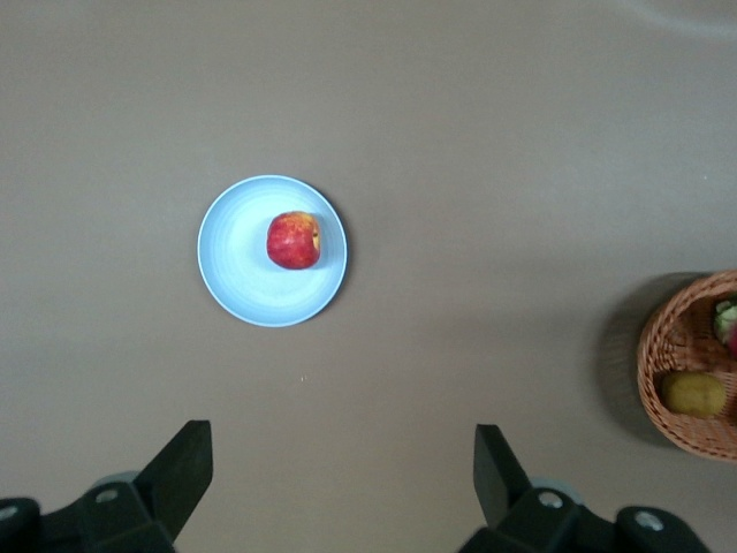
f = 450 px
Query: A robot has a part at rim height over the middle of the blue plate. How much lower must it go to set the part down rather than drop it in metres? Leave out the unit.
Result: 0.016
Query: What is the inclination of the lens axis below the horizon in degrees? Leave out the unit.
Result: 84
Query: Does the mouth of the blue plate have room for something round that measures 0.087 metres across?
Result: Yes.
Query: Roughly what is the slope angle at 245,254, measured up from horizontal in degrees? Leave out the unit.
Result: 2
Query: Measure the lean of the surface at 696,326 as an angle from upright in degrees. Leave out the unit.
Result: 87
